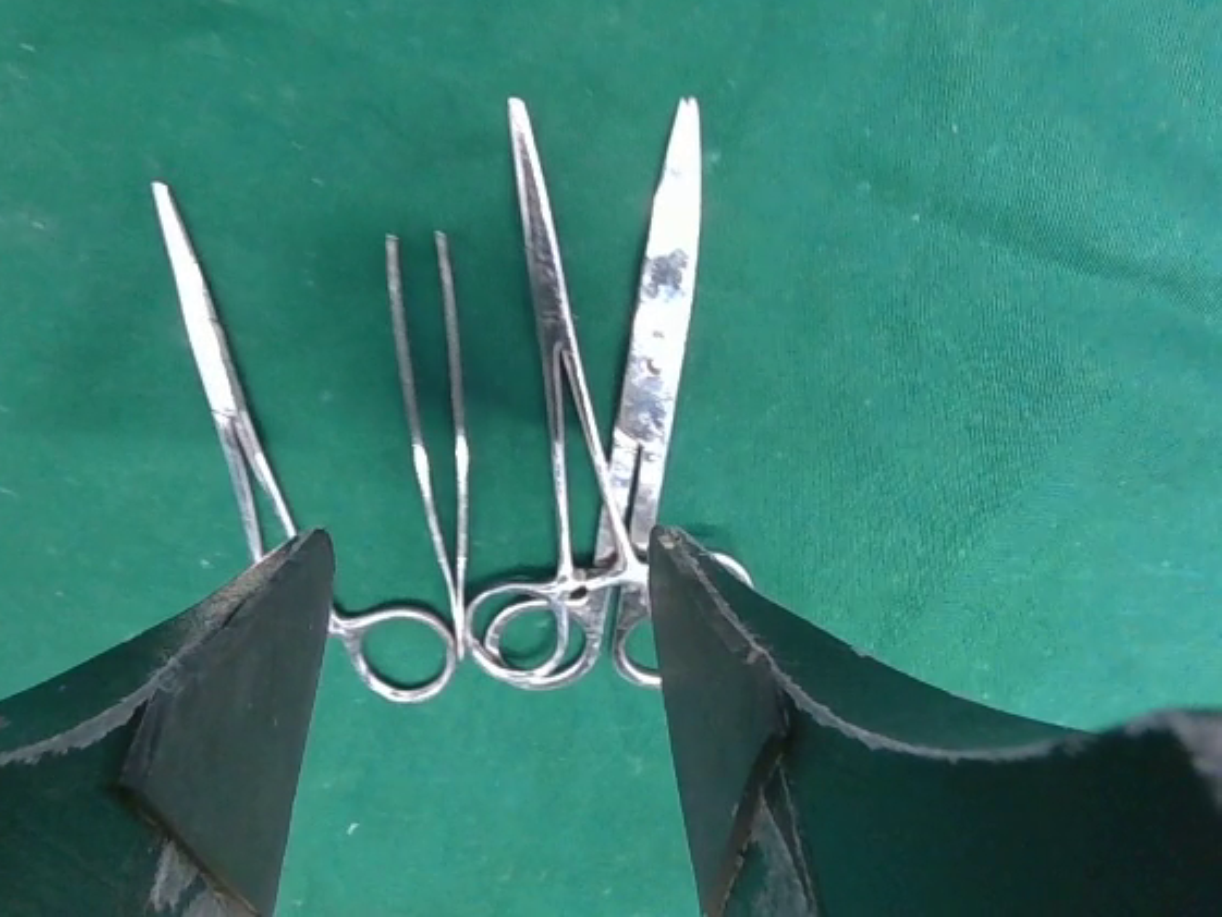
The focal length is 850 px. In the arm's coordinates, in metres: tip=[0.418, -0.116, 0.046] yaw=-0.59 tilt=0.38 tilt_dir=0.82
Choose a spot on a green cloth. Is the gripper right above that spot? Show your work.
Green cloth: pixel (948, 436)
Spot straight below the gripper: (488, 460)
Offset right in the image ~ 0.098 m
Offset up in the image ~ 0.002 m
Image right, in the arm's axes = (cos(yaw), sin(yaw)) = (cos(-0.59), sin(-0.59)) = (0.831, -0.556)
Image up, in the arm's axes = (-sin(yaw), cos(yaw)) = (0.556, 0.831)
Move = offset right * image right + offset up * image up = 0.098 * (0.831, -0.556) + 0.002 * (0.556, 0.831) = (0.083, -0.053) m
New position = tip + move = (0.418, -0.116) + (0.083, -0.053) = (0.501, -0.169) m
Length of the move = sqrt(0.083**2 + (-0.053)**2) = 0.098 m
Lined up (within 0.02 m)? 0.098 >= 0.02, so no
